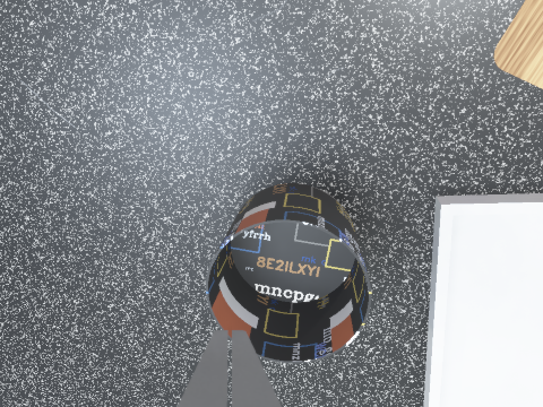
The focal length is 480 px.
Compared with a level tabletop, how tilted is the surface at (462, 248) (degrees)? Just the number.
0
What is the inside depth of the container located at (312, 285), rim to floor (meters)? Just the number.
0.05
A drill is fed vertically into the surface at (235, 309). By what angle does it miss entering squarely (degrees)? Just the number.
88
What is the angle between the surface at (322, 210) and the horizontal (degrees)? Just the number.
87
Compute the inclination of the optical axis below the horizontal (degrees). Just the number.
69
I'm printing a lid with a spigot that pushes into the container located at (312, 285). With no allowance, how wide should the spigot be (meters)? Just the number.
0.07
